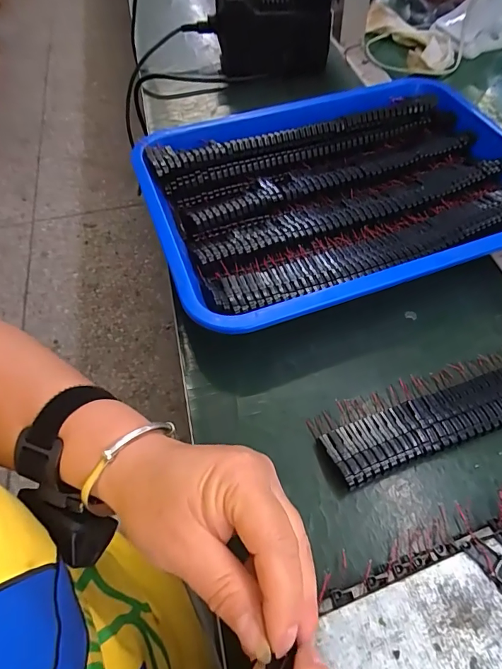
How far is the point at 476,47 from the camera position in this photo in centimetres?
60.9

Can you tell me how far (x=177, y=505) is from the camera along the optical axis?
0.622 feet

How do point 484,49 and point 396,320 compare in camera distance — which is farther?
point 484,49

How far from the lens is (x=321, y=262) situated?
34.0cm

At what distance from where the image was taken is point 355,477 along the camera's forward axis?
0.260 m

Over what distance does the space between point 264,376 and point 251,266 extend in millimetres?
100

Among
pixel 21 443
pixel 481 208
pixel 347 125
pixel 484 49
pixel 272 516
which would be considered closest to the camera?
pixel 272 516

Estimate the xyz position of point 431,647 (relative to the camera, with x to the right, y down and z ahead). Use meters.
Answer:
(0.089, 0.154, 0.199)

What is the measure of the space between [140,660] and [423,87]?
59.1 cm

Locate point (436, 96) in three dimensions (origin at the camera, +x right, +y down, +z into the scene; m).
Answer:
(0.209, -0.265, 0.456)

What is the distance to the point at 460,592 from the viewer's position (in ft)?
0.689

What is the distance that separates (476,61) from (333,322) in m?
0.582

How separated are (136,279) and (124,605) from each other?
1.277m

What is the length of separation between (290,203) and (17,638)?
35.8 centimetres

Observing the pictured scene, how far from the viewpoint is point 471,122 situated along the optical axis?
1.435 feet

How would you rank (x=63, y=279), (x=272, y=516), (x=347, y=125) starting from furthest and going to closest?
(x=63, y=279) → (x=347, y=125) → (x=272, y=516)

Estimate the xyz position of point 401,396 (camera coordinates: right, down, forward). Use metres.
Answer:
(0.111, 0.045, 0.298)

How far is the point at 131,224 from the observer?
1.656 metres

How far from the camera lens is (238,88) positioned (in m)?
0.579

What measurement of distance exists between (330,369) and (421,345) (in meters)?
0.080

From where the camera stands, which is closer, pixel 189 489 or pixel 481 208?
pixel 189 489

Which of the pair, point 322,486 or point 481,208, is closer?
point 322,486

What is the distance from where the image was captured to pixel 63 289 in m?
1.517
